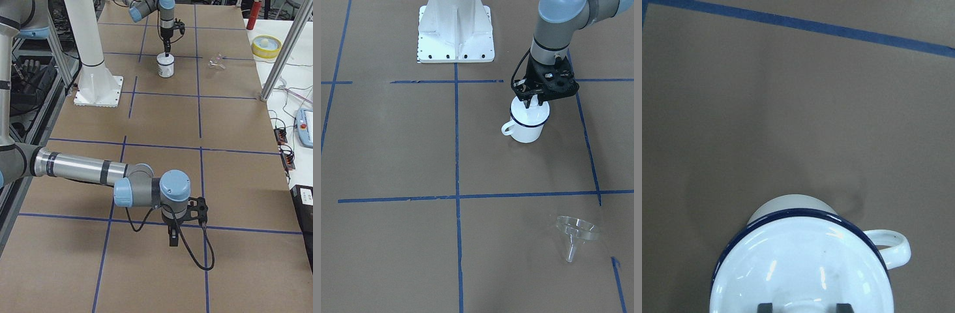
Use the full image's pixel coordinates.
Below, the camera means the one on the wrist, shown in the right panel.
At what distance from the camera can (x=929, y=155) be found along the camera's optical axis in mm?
291

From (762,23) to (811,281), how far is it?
236 millimetres

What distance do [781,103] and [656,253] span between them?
0.187 metres

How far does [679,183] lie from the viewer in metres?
0.286

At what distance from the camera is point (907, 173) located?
0.291 meters

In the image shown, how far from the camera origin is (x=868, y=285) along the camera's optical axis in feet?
0.545

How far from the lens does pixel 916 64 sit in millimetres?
292

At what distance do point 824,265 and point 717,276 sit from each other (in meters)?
0.060

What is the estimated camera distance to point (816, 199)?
0.284m

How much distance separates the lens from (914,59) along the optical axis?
29.2cm

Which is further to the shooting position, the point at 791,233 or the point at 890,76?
the point at 890,76

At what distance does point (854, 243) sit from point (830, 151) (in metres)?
0.132

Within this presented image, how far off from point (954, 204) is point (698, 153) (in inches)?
9.71

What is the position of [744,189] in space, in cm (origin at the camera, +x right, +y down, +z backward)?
(-5.2, 3.2, -28.7)

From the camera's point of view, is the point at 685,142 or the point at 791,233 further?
the point at 685,142

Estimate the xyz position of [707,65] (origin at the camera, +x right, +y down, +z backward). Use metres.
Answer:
(-0.087, -0.087, -0.288)

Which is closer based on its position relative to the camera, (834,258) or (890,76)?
(834,258)

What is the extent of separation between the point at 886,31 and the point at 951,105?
9.3 centimetres

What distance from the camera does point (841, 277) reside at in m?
0.163

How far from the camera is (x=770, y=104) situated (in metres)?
0.289

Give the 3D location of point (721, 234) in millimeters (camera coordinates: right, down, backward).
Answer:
(-73, 75, -286)
